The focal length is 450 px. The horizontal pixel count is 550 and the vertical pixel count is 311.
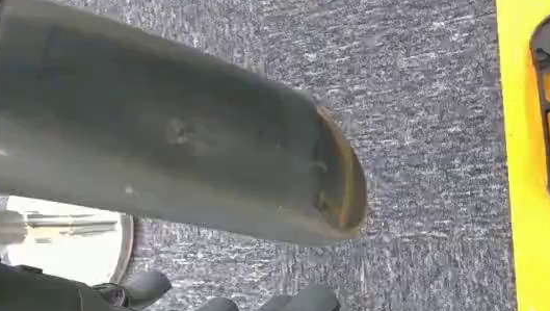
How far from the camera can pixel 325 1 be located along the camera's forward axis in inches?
26.63

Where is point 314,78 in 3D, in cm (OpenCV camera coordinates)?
(5.4, -11.0, 67.4)

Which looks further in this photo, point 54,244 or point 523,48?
point 54,244

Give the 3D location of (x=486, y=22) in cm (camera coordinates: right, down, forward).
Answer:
(24.9, -15.8, 58.7)

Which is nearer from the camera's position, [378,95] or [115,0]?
[378,95]

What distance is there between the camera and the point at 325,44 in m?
0.671

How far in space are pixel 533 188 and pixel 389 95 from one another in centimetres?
20.2

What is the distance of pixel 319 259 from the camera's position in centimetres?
64.6

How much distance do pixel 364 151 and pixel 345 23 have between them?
0.182 m

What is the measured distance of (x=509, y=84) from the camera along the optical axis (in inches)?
22.42

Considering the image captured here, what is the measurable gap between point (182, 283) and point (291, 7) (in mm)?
474

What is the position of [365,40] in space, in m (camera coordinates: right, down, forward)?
(0.120, -0.156, 0.647)

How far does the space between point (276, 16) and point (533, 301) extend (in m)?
0.509

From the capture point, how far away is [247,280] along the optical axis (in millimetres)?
690

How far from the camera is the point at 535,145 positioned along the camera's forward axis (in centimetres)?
55.3

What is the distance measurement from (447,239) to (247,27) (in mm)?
426

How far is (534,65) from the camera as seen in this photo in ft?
1.814

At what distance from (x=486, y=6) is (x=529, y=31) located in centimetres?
5.8

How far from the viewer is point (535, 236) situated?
1.787 feet

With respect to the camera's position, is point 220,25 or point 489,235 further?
point 220,25

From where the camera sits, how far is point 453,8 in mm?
604
